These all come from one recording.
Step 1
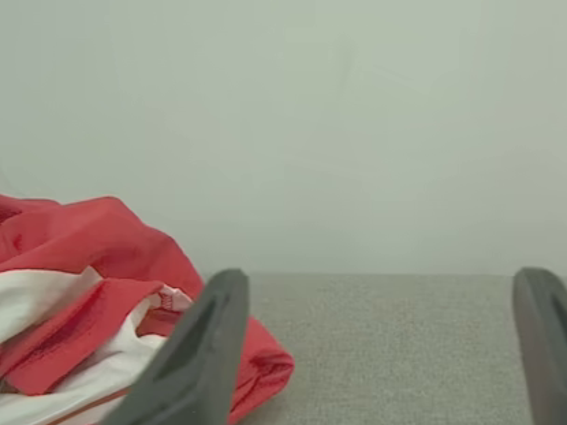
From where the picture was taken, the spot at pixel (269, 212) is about 0.67 m away.
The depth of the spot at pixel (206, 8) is 0.61 m.
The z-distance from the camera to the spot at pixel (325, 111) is 0.63 m.
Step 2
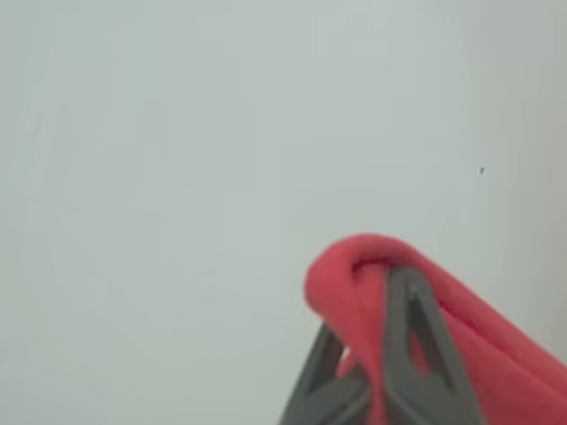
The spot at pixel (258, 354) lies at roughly 0.48 m from the camera.
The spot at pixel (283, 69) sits 0.50 m from the camera.
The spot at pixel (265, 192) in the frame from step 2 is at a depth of 0.49 m.
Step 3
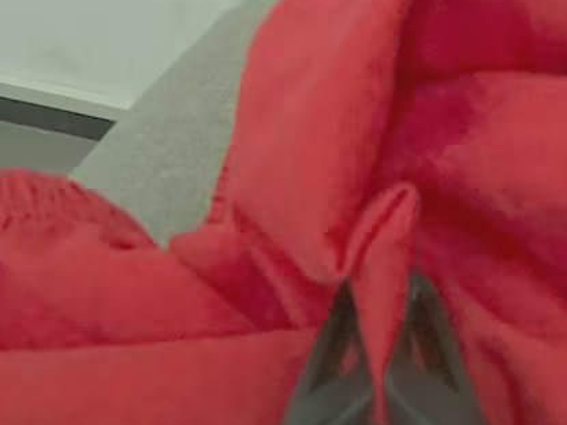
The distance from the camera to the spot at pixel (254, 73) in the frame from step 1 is 0.63 m.
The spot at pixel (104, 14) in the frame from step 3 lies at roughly 0.66 m from the camera.
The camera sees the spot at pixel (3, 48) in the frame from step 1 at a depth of 0.64 m.
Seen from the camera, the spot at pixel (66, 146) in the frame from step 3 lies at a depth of 0.78 m.
